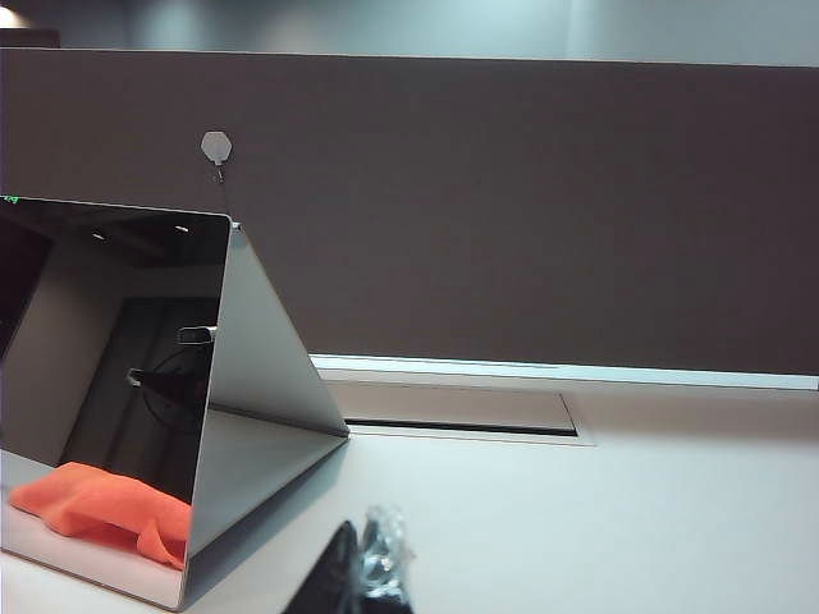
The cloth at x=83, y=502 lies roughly 326 mm from the fingertips.
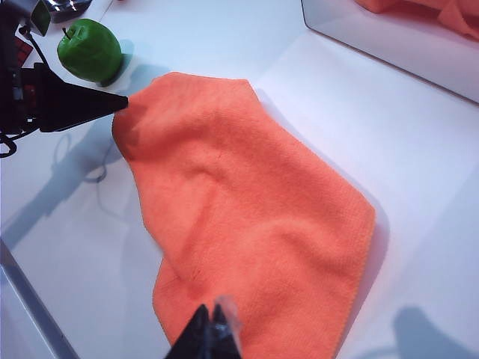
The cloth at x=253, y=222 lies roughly 173 mm from the fingertips.
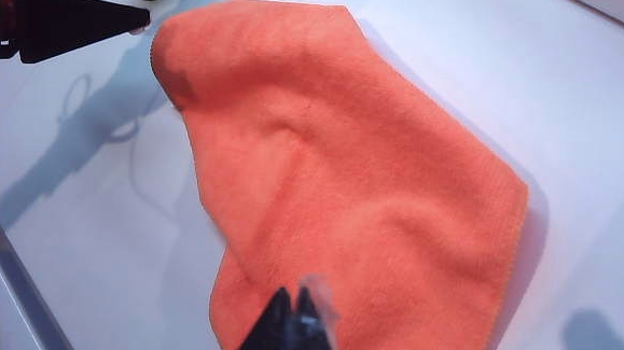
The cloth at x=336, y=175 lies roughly 189 mm from the fingertips.
